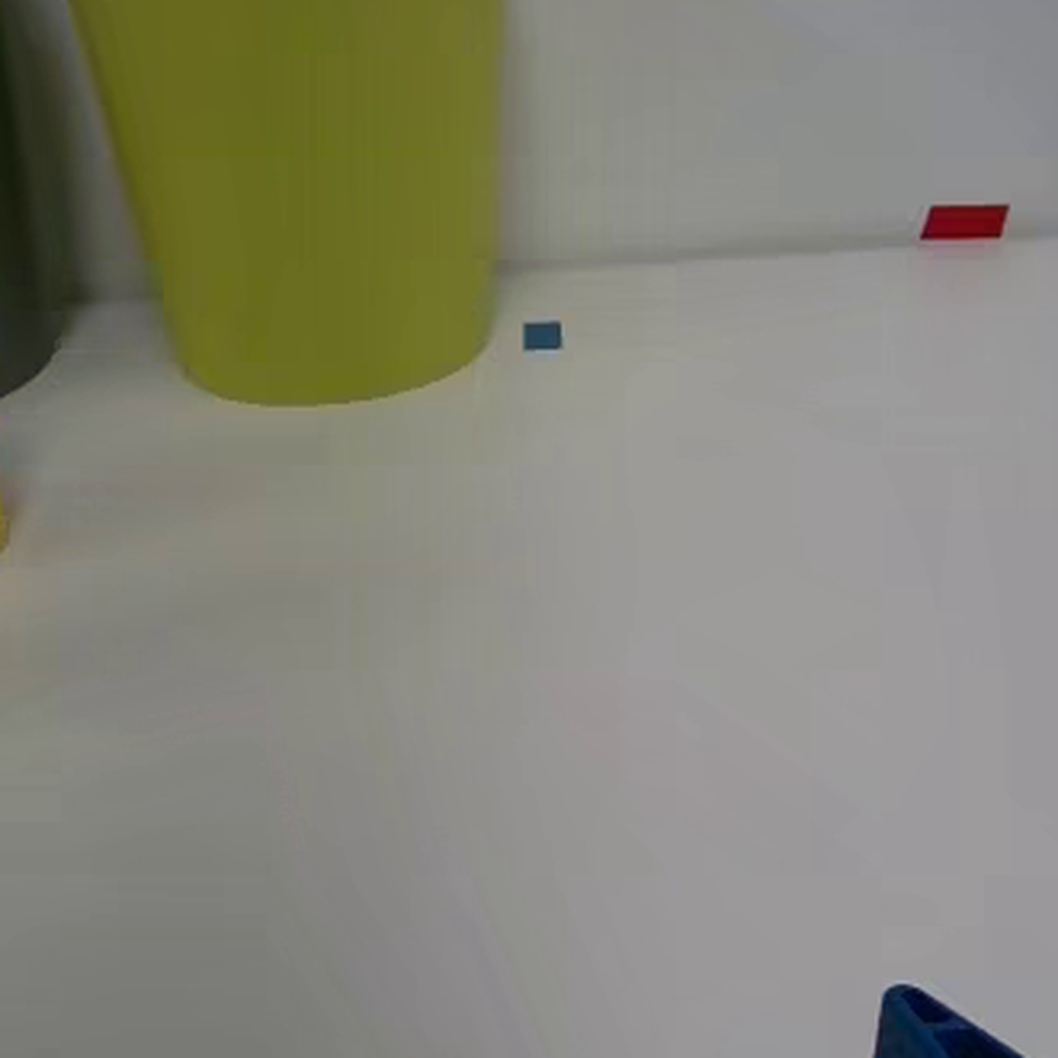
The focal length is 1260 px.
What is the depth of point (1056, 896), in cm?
30.0
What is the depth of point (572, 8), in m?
0.638
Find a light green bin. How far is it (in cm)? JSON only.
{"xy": [299, 75], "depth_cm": 48.7}
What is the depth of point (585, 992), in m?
0.287
